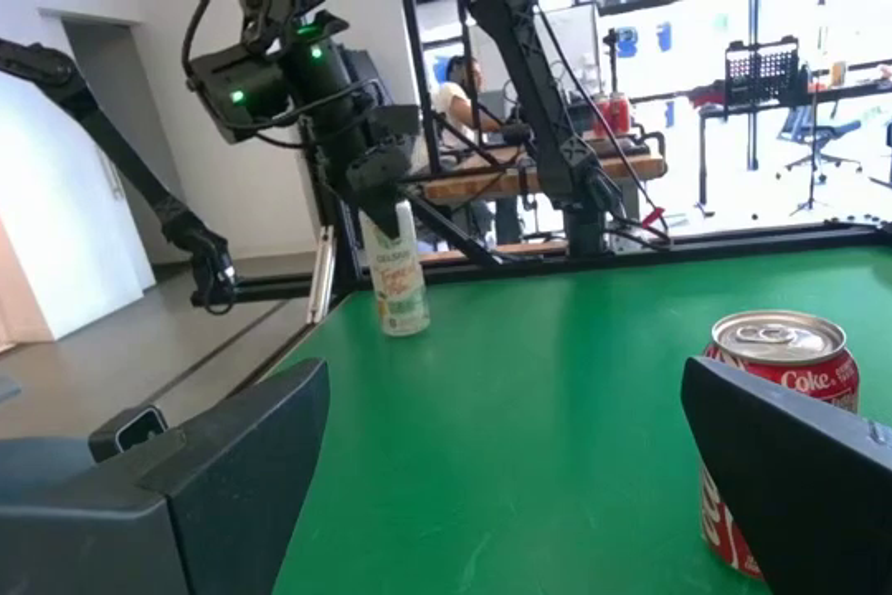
Which way is the red can located at (818, 379) from the fingertips, left or right, and how far? Round it.
Right by 12 cm.
How far forward until the jaws are level with the red can located at (818, 379)? Round it.
9 cm.
